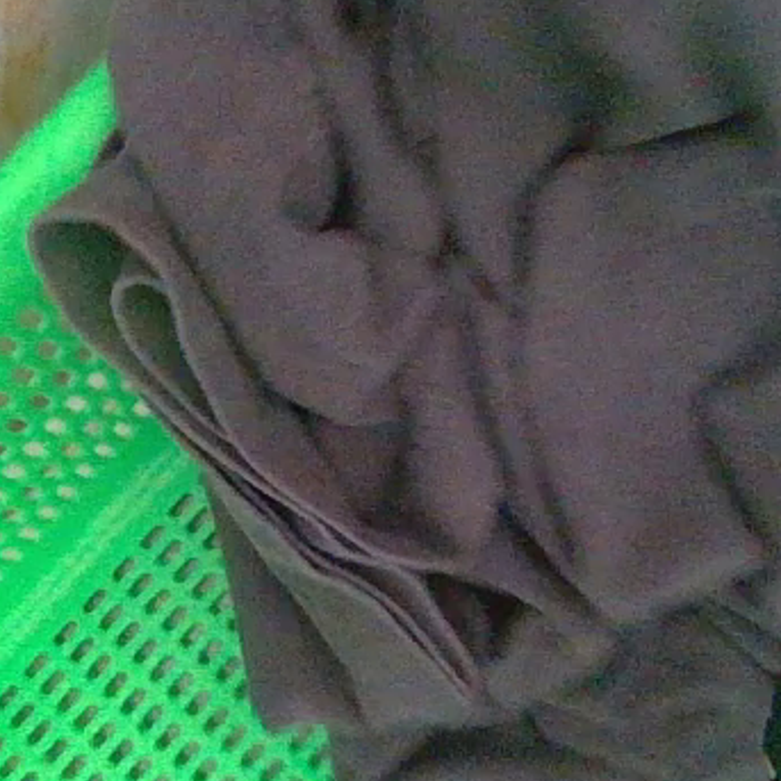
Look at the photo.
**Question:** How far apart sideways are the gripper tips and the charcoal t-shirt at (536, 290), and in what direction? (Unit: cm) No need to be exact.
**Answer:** Roughly 3 centimeters right for the charcoal t-shirt at (536, 290).

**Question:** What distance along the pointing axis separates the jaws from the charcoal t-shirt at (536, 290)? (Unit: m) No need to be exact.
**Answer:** Looks like 0.09 meters.

